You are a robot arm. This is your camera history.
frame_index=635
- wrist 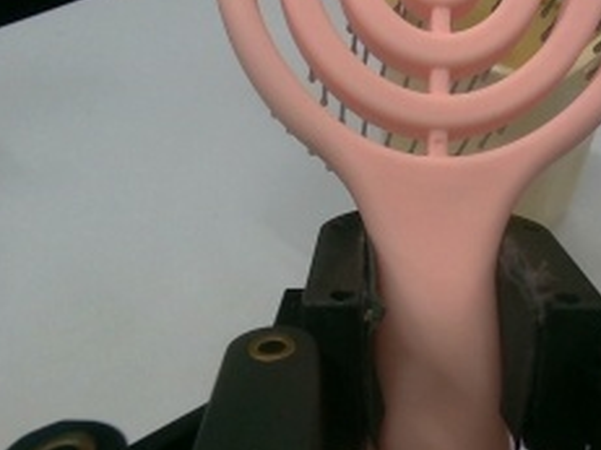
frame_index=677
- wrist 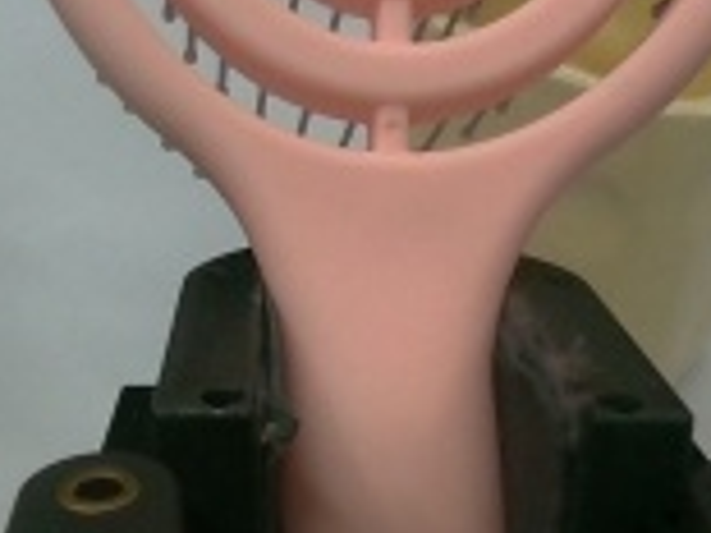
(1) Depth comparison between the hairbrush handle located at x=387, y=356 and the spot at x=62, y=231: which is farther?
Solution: It would be the spot at x=62, y=231.
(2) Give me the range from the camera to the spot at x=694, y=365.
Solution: Roughly 30.6 centimetres from the viewpoint.
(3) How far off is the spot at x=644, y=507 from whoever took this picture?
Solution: 7.1 centimetres, roughly.
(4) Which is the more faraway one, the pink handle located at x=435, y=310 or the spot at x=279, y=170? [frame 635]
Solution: The spot at x=279, y=170 is the farther one.
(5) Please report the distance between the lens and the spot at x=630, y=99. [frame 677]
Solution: The camera is 9.1 centimetres from the spot at x=630, y=99.
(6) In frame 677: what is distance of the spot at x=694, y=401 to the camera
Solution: I'd estimate 29.5 centimetres.
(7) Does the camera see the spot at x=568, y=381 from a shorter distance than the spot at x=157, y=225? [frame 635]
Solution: Yes.
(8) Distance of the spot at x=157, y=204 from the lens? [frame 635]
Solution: Roughly 33.2 centimetres.
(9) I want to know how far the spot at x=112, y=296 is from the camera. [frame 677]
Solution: I'd say 31.5 centimetres.
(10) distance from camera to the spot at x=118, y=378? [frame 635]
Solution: The camera is 25.4 centimetres from the spot at x=118, y=378.
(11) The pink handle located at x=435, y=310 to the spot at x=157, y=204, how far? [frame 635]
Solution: My estimate is 27.5 centimetres.
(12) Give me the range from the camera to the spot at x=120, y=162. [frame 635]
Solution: Roughly 36.2 centimetres.
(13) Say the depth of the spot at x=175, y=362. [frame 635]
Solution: Approximately 25.6 centimetres.
